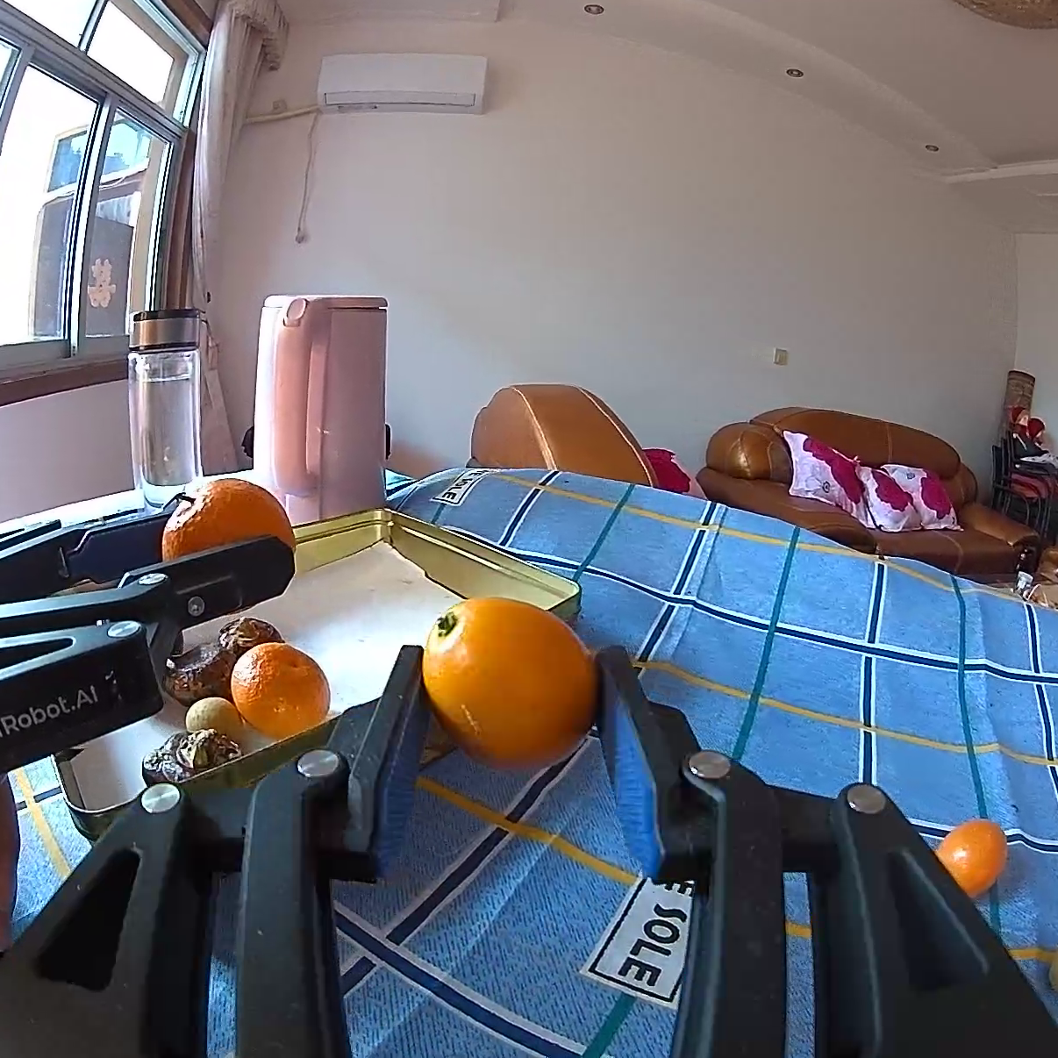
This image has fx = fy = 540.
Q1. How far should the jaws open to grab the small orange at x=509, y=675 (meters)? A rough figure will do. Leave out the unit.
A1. 0.03

